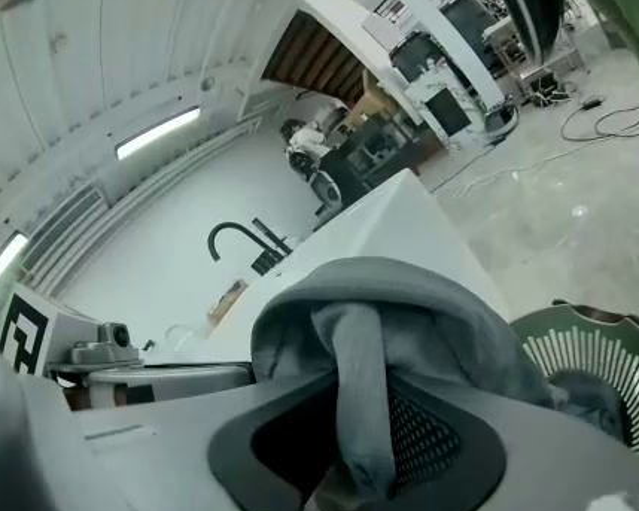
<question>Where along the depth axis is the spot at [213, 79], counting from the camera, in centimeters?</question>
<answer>218.8 centimeters.</answer>
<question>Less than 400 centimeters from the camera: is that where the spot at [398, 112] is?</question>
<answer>Yes.</answer>
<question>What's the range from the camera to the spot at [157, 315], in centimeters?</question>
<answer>279.8 centimeters.</answer>
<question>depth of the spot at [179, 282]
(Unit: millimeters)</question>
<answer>3069 millimeters.</answer>
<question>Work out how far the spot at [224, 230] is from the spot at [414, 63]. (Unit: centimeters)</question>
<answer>349.3 centimeters.</answer>
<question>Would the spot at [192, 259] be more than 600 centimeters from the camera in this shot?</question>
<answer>No.</answer>
